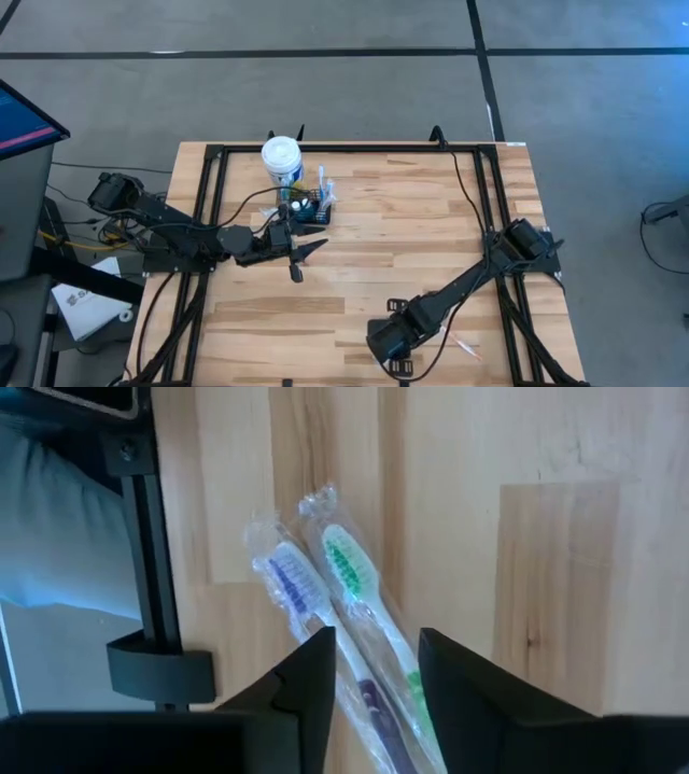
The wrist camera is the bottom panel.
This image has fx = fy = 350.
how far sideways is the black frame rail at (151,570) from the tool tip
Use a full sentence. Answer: Relative to the jaws, the side-to-side position of the black frame rail at (151,570) is 0.102 m left.
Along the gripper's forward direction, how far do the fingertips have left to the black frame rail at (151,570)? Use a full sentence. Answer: Measured along the approach axis, the fingertips are short of the black frame rail at (151,570) by 0.060 m.
